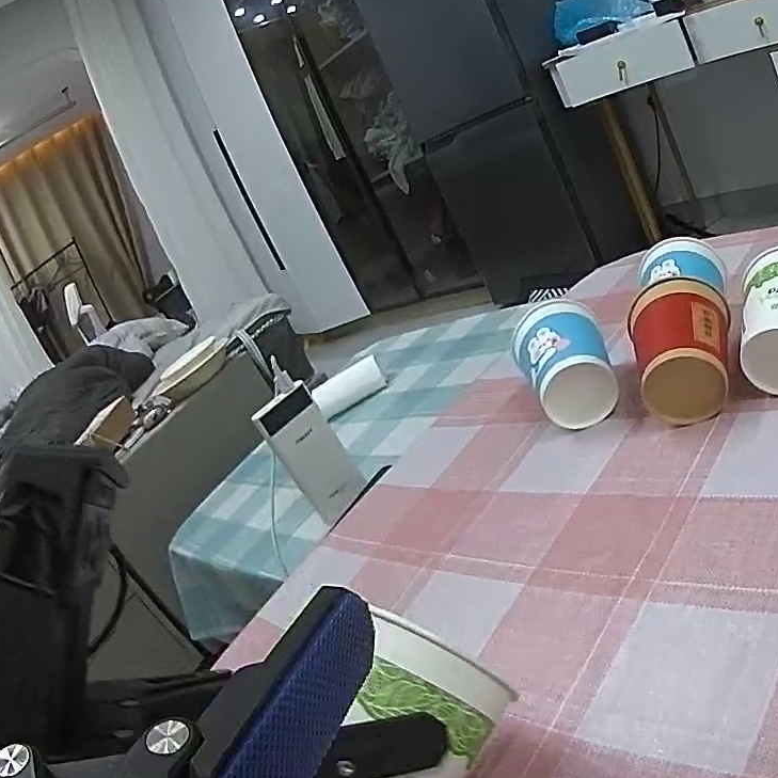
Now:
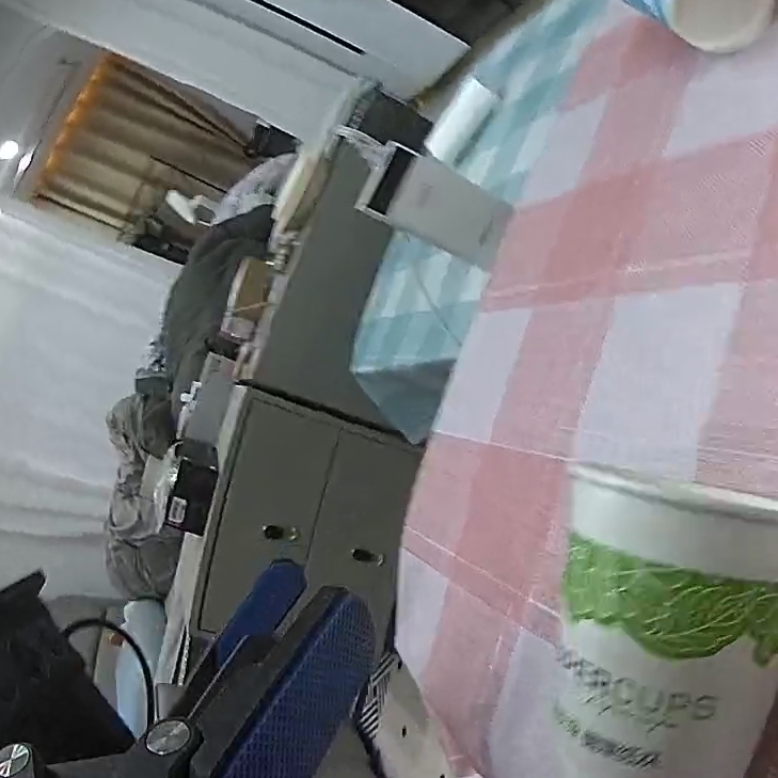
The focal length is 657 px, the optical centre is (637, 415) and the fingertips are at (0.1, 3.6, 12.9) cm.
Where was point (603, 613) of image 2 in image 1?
[373, 695]
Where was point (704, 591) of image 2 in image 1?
[433, 696]
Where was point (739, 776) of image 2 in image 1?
out of view
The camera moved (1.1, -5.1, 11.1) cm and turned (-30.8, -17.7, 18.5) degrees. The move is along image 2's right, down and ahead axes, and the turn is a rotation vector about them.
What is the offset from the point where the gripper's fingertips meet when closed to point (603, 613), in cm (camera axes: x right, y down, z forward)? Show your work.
Same point in image 1: (373, 695)
Lens distortion: too large to triangulate
Estimated depth ≈ 14.7 cm
Right of the camera ≈ -0.8 cm
Down from the camera ≈ 4.6 cm
Offset = (right, down, depth) - fingertips = (-0.8, 4.6, 14.7) - (0.1, 3.6, 12.9) = (-0.9, 1.0, 1.8) cm
Would the fingertips close on that exact spot? maybe
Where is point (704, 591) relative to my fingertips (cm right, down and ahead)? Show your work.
Same point in image 1: (433, 696)
Lens distortion: too large to triangulate
Estimated depth ≈ 13.8 cm
Right of the camera = (x - centre x) × depth / focal length = (704 - 637) × 13.8 / 657 = 1.4 cm
Down from the camera = (y - centre y) × depth / focal length = (591 - 415) × 13.8 / 657 = 3.7 cm
Offset = (right, down, depth) - fingertips = (1.4, 3.7, 13.8) - (0.1, 3.6, 12.9) = (1.3, 0.1, 0.9) cm
Would the fingertips close on that exact spot? maybe
